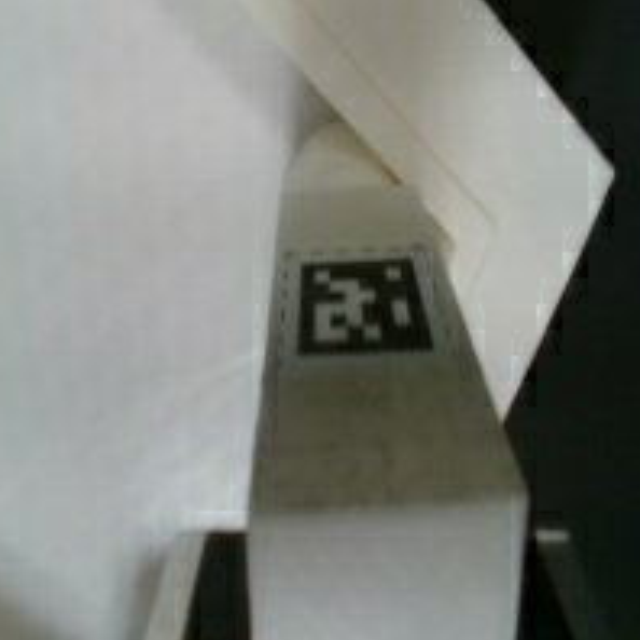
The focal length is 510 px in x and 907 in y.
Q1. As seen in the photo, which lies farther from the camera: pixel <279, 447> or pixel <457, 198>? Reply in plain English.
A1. Out of pixel <279, 447> and pixel <457, 198>, the one further from the camera is pixel <457, 198>.

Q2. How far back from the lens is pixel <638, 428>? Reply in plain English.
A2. From the lens, pixel <638, 428> is about 167 mm away.

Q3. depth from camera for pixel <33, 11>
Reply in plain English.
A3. From where the picture was taken, pixel <33, 11> is about 127 mm away.

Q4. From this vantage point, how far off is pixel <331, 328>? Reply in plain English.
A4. The scene depth at pixel <331, 328> is 74 mm.

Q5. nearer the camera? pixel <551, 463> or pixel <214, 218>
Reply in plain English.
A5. Out of pixel <551, 463> and pixel <214, 218>, closest to the camera is pixel <214, 218>.

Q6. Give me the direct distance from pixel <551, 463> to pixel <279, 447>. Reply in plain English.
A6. As the crow flies, pixel <551, 463> to pixel <279, 447> is 136 mm.

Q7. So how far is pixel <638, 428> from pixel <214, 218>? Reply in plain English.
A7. The distance separating pixel <638, 428> and pixel <214, 218> is roughly 142 mm.

